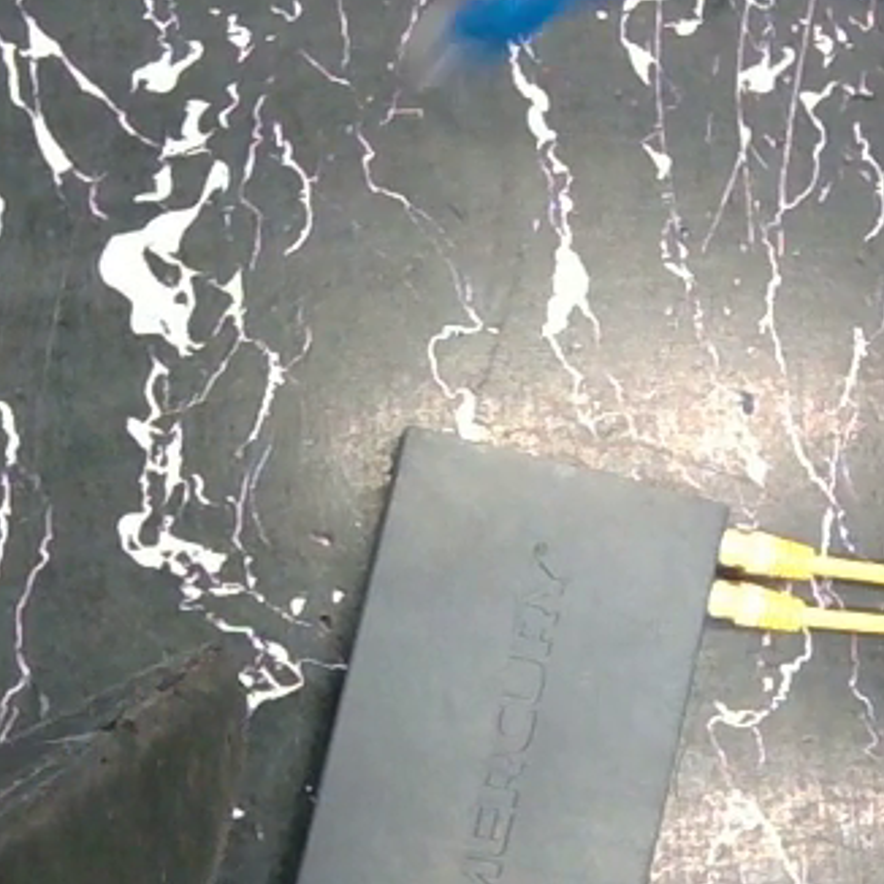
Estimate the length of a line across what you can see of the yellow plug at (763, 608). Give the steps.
True span ~ 3.1 cm
Opposite edges: (712, 596), (804, 619)
Apparent span = sqrt((804 - 712)**2 + (619 - 596)**2) = 95 px
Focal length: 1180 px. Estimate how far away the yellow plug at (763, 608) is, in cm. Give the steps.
Depth = focal length * true span / apparent span = 1180 * 3.1 / 95 = 38.5 cm
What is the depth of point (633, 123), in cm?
38.0
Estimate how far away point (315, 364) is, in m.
0.356
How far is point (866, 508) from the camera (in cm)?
39.3
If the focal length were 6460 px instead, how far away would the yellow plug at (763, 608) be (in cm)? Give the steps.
Depth = focal length * true span / apparent span = 6460 * 3.1 / 95 = 210.8 cm
